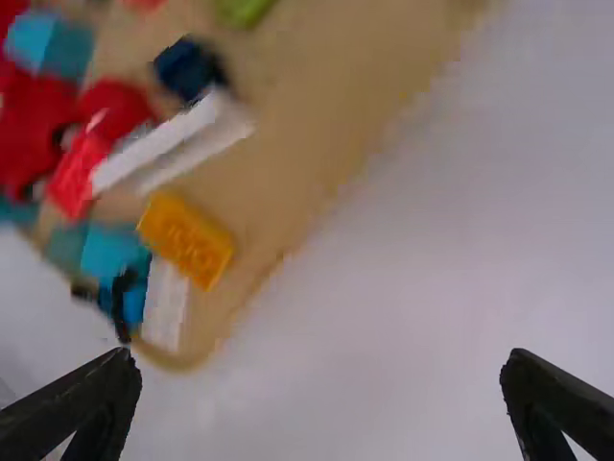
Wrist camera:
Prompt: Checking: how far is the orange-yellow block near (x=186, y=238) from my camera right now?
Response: Roughly 24.7 centimeters.

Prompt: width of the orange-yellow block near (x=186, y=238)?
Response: Roughly 4.0 centimeters.

